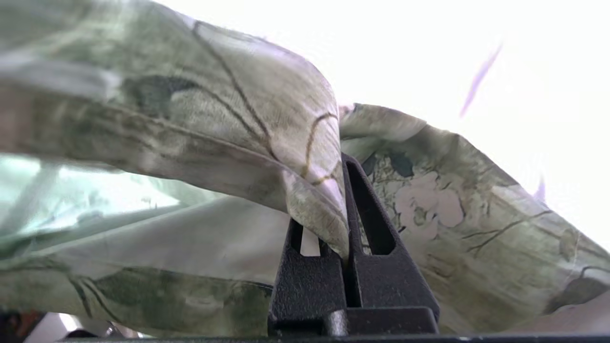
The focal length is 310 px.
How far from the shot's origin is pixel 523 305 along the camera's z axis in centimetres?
17.5

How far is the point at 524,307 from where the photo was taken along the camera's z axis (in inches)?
6.89
